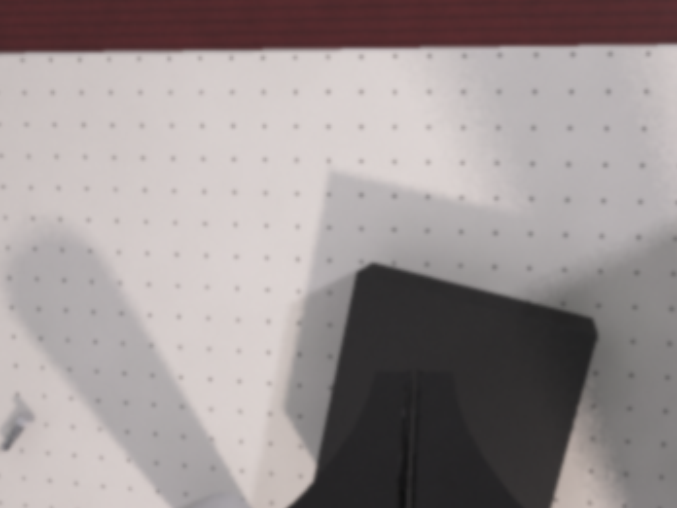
Judging by eye, the bolt located at <18, 429> is 494 millimetres from the camera.
From where the picture was taken, the spot at <452, 133> is about 382 millimetres away.
Judging by eye, the box located at <491, 362> is 356 millimetres from the camera.
The actual distance between the box located at <491, 362> and the bolt located at <18, 429> is close to 334 millimetres.
